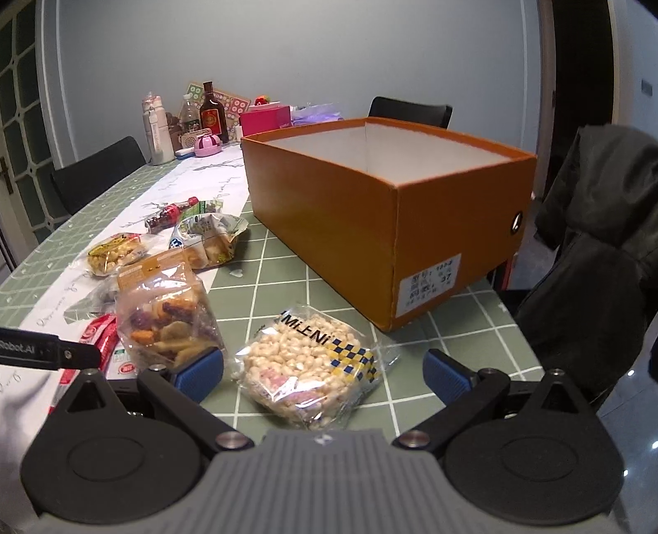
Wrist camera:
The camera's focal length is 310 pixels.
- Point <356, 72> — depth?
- 998 mm.
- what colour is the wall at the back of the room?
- it's a pale grey-blue.
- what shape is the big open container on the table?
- a rectangular box
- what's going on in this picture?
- a gripper is reaching over a dining table with bagged snacks, an open box, bottles and other bits on it, with chairs around it.
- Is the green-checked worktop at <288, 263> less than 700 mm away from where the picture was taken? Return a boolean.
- True
